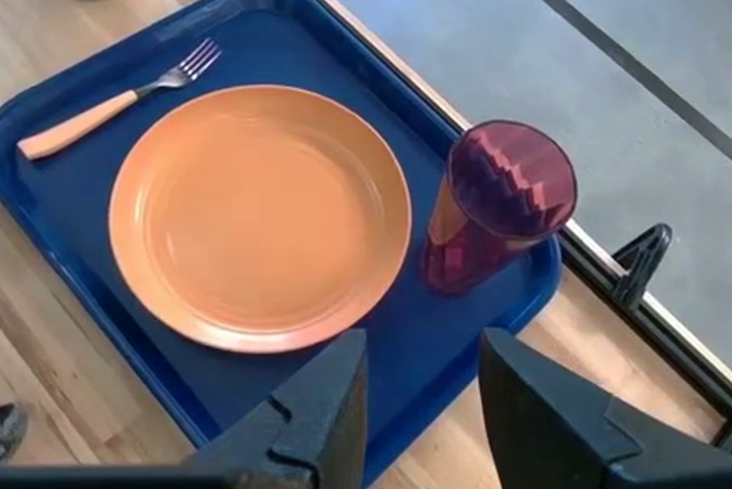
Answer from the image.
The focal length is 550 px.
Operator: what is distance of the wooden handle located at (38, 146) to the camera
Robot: Roughly 47.9 centimeters from the viewpoint.
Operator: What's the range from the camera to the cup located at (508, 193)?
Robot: Depth: 35.9 centimeters.
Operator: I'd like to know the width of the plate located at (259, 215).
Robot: That'd be about 24.8 centimeters.
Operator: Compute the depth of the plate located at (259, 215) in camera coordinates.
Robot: 49.1 centimeters from the camera.
